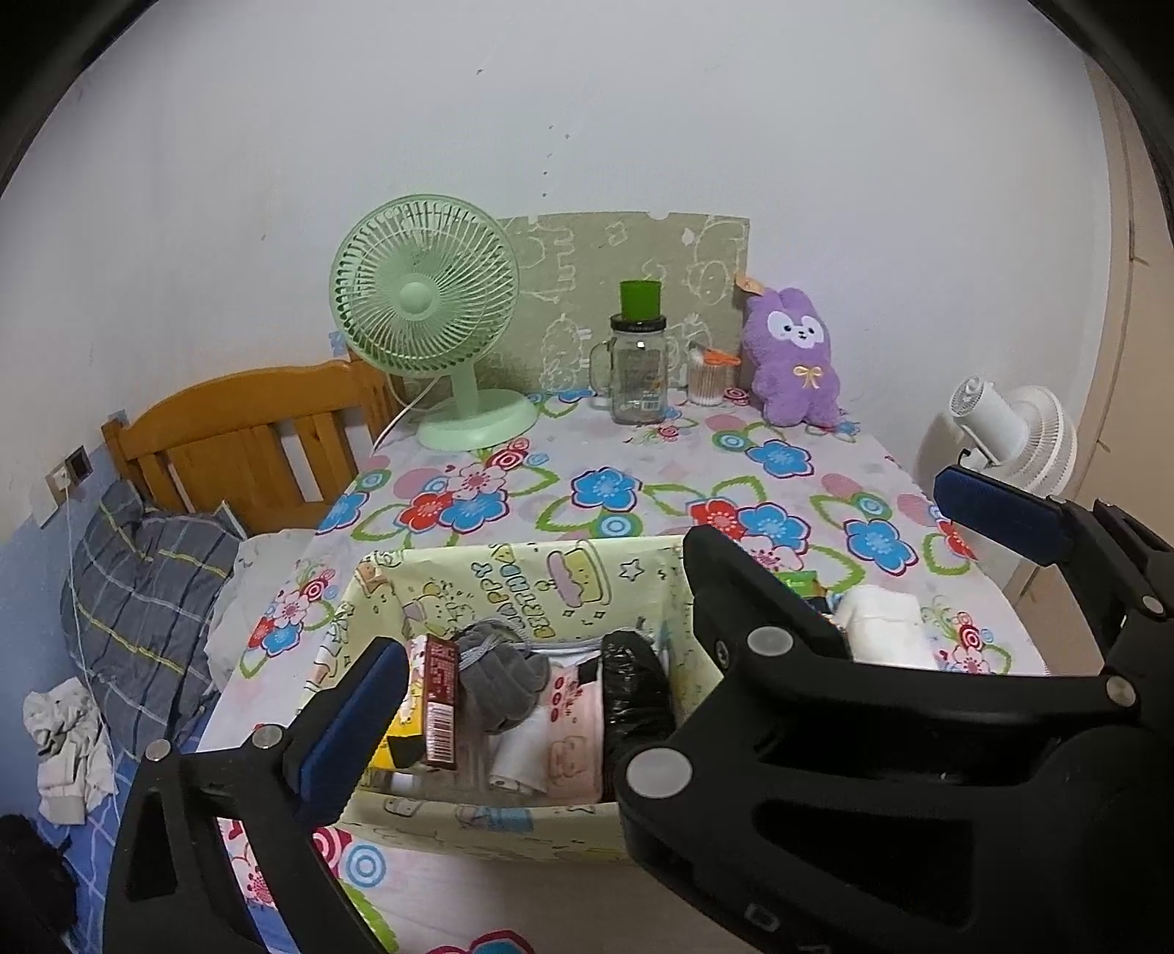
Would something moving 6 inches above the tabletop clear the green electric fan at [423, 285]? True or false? False.
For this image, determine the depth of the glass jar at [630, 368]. 21.5 inches.
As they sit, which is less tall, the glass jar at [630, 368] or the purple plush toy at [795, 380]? The glass jar.
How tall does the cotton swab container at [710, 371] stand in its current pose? 3.2 inches.
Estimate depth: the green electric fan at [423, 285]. 15.5 inches.
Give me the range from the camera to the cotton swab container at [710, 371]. 23.7 inches.
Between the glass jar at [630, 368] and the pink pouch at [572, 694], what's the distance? 16.5 inches.
